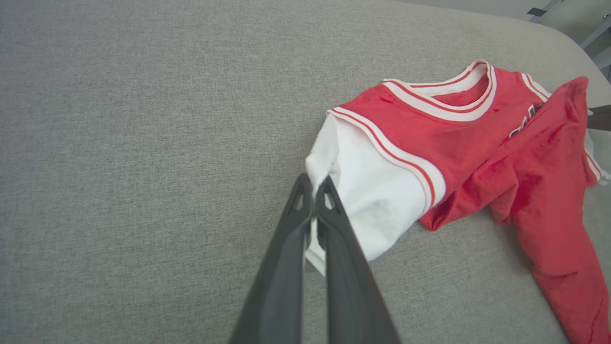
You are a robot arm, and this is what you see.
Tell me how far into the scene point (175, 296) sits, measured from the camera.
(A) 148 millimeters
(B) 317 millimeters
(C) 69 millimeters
(A) 148 millimeters
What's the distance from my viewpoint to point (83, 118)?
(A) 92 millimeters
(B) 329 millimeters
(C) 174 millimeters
(C) 174 millimeters
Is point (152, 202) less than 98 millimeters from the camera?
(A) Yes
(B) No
(B) No
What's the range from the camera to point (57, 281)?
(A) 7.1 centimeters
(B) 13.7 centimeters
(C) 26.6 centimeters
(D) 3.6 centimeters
(B) 13.7 centimeters
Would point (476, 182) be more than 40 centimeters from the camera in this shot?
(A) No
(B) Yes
(A) No
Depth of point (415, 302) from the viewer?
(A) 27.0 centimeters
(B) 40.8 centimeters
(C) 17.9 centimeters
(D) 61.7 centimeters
(C) 17.9 centimeters
